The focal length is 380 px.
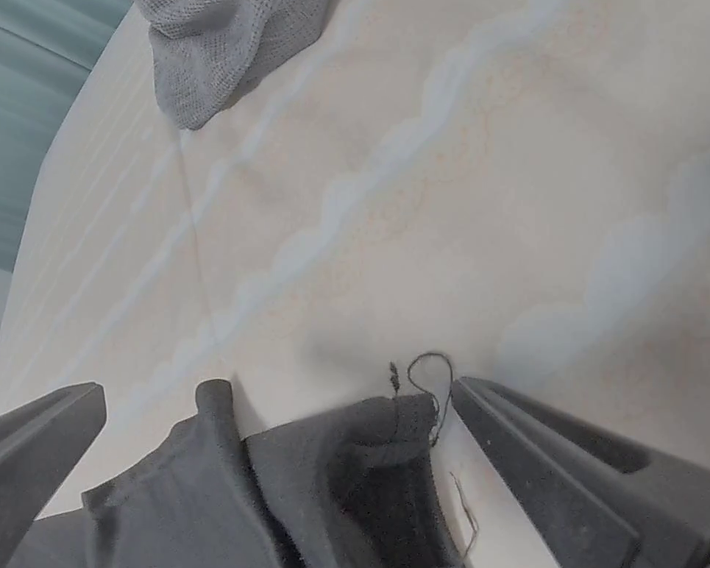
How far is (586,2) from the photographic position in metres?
0.091

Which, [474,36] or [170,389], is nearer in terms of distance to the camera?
[474,36]

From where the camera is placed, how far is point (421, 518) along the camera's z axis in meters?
0.091

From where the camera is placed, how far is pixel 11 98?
1.014 m

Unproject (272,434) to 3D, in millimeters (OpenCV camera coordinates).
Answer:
(-25, 49, 122)

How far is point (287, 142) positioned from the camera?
0.164m

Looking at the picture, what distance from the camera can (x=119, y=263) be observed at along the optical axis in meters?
0.262

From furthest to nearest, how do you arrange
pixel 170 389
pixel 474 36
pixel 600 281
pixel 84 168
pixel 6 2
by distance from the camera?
pixel 6 2, pixel 84 168, pixel 170 389, pixel 474 36, pixel 600 281

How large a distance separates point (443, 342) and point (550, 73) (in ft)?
0.270

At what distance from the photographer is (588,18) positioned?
3.59 inches

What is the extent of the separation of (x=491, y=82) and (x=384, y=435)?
0.106 m

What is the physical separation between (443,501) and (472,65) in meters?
0.128

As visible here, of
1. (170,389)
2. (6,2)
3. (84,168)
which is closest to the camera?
(170,389)

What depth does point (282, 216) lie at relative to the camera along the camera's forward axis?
0.511 ft

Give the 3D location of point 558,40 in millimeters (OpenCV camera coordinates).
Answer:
(65, -68, 97)

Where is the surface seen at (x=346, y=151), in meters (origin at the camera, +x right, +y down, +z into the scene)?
(-0.002, -0.050, 0.141)

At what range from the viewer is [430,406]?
0.339ft

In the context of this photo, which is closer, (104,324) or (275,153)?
(275,153)

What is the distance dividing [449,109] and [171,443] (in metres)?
0.179

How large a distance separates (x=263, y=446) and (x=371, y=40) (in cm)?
16.2

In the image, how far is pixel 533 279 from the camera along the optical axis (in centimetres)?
9.6

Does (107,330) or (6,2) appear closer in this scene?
(107,330)
